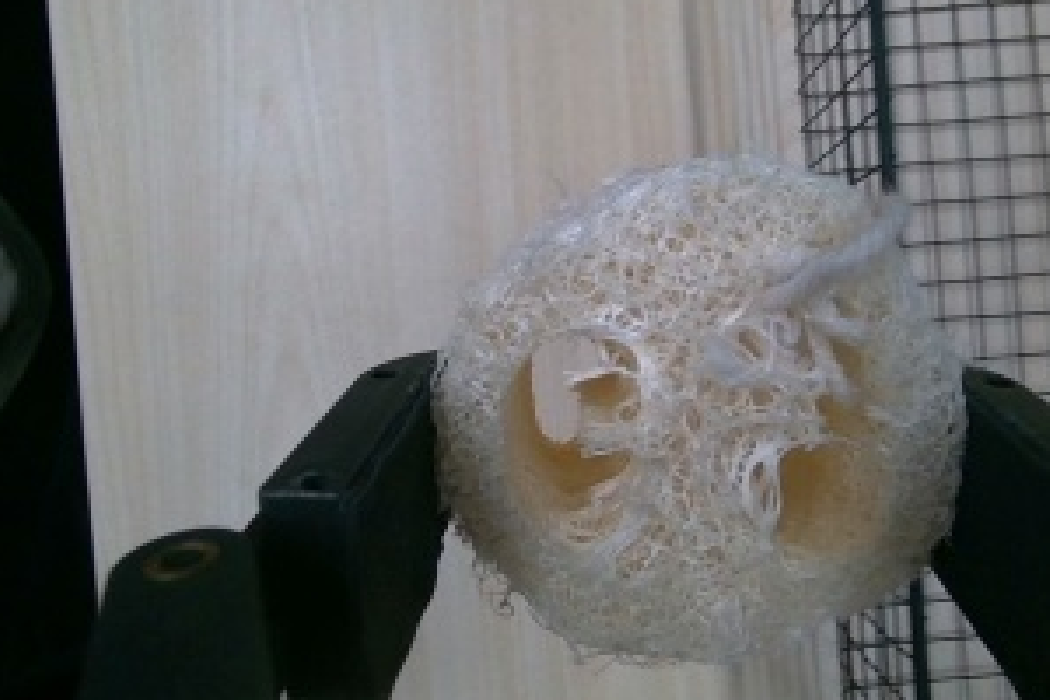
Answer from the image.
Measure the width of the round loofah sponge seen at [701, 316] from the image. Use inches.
The span of the round loofah sponge seen at [701, 316] from edge to edge is 2.1 inches.
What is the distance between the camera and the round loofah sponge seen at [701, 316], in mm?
Seen from the camera, the round loofah sponge seen at [701, 316] lies at a depth of 69 millimeters.
